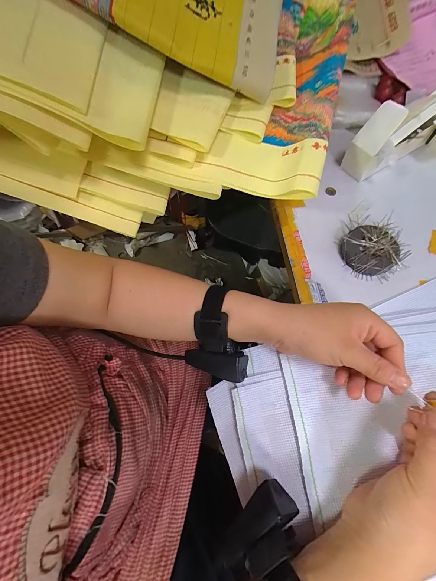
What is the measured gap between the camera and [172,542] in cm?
32.1

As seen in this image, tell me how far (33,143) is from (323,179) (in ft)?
1.23

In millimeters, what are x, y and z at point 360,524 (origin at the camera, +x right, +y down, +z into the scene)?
(106, 174, 188)

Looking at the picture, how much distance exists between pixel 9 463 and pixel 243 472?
211 millimetres

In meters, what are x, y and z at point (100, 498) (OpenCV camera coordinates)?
(-0.111, 0.196, 0.239)

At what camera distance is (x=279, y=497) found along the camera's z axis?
214mm

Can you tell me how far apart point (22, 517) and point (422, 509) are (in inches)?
10.49

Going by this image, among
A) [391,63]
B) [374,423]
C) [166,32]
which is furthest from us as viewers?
[391,63]

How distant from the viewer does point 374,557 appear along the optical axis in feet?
0.56

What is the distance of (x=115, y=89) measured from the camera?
26.7cm

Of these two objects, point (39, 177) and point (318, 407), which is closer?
point (318, 407)

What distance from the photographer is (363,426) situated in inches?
9.85

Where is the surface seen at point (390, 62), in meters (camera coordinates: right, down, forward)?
(0.299, -0.394, 0.438)

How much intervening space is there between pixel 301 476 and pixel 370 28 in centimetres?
71.4

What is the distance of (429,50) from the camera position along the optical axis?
44.4 cm

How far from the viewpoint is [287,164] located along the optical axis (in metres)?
0.30

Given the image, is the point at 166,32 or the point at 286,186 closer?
the point at 166,32

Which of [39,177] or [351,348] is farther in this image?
[39,177]

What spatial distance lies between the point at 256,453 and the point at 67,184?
374 millimetres

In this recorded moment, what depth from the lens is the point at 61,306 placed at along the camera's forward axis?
0.783 ft

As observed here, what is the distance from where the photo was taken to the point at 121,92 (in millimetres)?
268

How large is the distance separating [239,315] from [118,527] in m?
0.28

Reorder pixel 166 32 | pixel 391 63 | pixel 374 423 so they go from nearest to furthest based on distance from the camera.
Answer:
1. pixel 166 32
2. pixel 374 423
3. pixel 391 63
